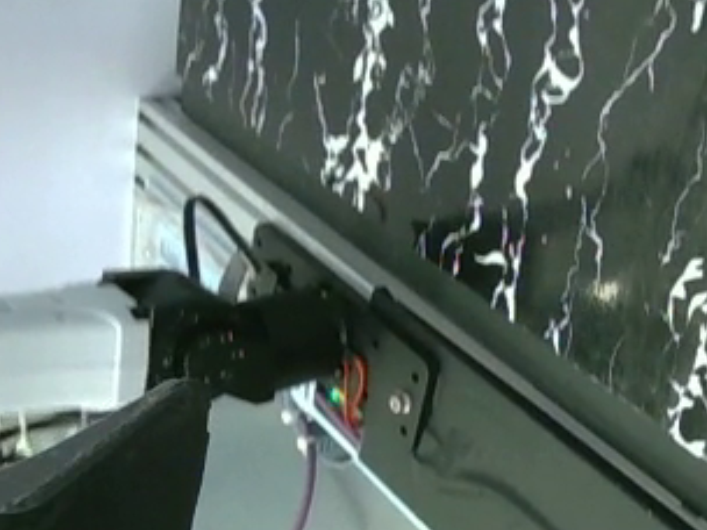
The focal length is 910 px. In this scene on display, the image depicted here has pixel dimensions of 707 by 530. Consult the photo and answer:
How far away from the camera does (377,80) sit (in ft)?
1.779

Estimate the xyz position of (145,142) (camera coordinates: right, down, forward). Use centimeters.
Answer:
(-17.6, -10.5, 81.4)

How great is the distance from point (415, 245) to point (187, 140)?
0.280m

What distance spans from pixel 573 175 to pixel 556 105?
0.035 m

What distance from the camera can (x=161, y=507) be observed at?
132 millimetres

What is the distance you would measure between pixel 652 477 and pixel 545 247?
12.5 centimetres

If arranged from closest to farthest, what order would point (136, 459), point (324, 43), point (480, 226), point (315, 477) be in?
point (136, 459)
point (480, 226)
point (324, 43)
point (315, 477)

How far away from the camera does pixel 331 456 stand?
651 millimetres

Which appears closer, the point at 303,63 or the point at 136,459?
the point at 136,459

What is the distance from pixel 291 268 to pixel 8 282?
0.303 metres

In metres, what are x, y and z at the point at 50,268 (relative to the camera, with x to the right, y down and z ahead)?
(-0.260, 0.003, 0.829)

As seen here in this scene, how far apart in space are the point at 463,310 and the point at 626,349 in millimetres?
118

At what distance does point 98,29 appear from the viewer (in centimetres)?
74.8

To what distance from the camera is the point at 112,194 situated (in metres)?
0.828

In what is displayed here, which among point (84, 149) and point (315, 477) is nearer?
point (315, 477)

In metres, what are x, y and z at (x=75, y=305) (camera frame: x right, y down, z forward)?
(-0.141, 0.021, 0.489)

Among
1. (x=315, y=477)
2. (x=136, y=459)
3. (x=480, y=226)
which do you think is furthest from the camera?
(x=315, y=477)

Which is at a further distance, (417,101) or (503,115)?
(417,101)

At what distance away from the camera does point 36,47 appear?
28.71 inches

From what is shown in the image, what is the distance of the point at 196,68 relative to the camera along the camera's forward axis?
72.0cm

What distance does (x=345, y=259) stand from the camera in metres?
0.597

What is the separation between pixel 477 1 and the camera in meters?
0.465

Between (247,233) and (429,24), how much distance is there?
25.2cm
